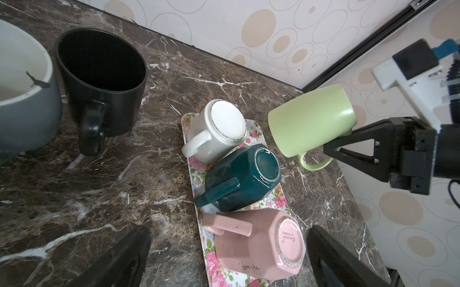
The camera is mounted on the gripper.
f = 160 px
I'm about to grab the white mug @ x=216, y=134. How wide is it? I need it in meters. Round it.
0.07 meters
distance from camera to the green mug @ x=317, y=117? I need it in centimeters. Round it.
22 centimeters
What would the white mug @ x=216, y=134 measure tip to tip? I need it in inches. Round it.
4 inches
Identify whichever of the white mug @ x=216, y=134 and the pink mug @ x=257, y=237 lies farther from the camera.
the white mug
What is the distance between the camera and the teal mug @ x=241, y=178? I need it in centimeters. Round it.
21 centimeters
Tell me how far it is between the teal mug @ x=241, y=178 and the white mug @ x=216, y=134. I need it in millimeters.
72 millimeters
